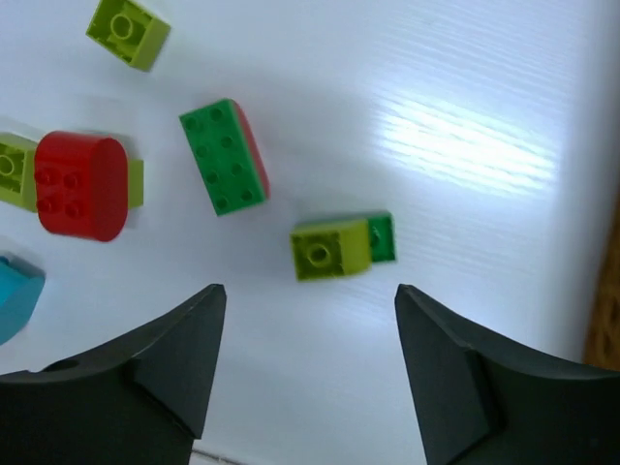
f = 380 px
Which way the red lego at pixel (80, 169) moves to reach the yellow-green lego at pixel (327, 249), left or right in the image: right.
The gripper backs away from the small green brick at pixel (380, 225) by moving to the left.
Looking at the image, the red lego at pixel (80, 169) is positioned relative to the yellow-green lego at pixel (327, 249) in this vertical direction: up.
